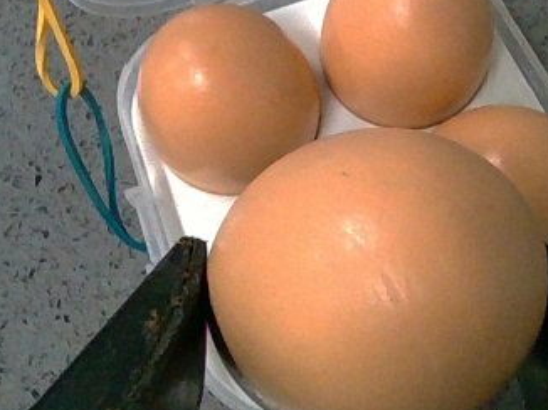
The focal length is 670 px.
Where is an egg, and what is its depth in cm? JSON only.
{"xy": [377, 268], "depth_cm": 7.4}
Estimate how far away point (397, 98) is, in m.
0.154
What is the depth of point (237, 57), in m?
0.142
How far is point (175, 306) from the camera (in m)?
0.080
